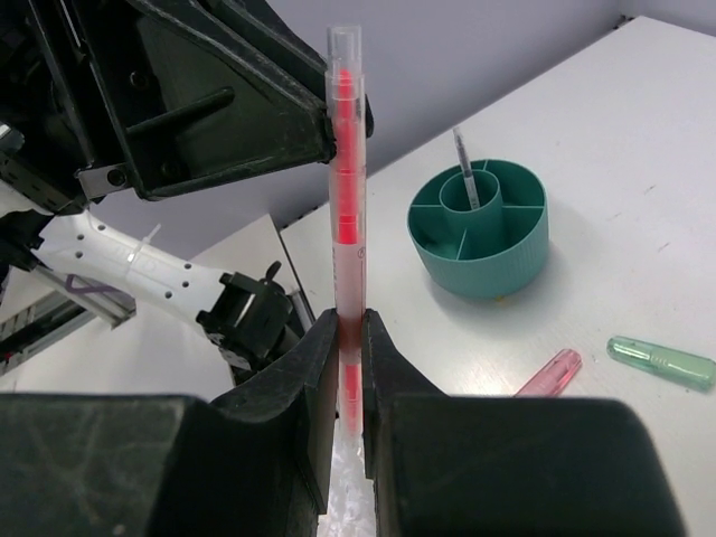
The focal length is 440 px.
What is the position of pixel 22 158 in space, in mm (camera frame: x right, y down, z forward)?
(-187, -58, 235)

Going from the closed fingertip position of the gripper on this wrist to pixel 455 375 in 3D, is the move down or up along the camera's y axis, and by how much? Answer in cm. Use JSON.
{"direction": "down", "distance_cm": 9.8}

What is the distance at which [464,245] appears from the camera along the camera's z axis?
1.494ft

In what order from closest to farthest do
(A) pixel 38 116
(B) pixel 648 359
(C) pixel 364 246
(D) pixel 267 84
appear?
1. (D) pixel 267 84
2. (C) pixel 364 246
3. (A) pixel 38 116
4. (B) pixel 648 359

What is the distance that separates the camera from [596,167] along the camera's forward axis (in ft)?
1.85

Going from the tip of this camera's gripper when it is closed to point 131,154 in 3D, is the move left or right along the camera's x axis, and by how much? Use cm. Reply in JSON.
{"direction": "left", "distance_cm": 7.3}

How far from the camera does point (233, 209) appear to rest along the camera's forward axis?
73.0cm

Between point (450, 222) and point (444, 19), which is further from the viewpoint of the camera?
point (444, 19)

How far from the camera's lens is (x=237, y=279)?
1.479ft

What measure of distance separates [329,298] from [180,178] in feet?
1.49

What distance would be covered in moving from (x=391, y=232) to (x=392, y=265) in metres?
0.06

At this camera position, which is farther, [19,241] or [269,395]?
[19,241]

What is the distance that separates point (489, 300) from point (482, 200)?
114mm

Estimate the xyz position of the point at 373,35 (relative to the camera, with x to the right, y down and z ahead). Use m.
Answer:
(0.008, -0.335, 0.636)

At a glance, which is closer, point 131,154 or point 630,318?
point 131,154

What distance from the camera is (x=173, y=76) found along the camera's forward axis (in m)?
0.14

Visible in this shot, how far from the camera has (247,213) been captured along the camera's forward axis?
74.3cm

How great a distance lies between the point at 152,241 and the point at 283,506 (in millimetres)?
738

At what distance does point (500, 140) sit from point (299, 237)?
34.4 centimetres

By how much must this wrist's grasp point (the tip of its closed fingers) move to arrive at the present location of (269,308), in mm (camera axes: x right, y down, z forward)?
(-96, 25, 304)

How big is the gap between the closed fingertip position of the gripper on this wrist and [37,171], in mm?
211

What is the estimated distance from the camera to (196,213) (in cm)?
70.9

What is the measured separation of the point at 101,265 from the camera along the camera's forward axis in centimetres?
44.2

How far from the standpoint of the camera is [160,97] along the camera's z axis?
0.15 metres

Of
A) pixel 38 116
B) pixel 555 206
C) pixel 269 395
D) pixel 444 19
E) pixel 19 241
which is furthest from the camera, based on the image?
pixel 444 19

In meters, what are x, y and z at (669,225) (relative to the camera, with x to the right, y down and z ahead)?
(0.333, -0.044, 0.480)

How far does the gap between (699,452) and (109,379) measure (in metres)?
0.73
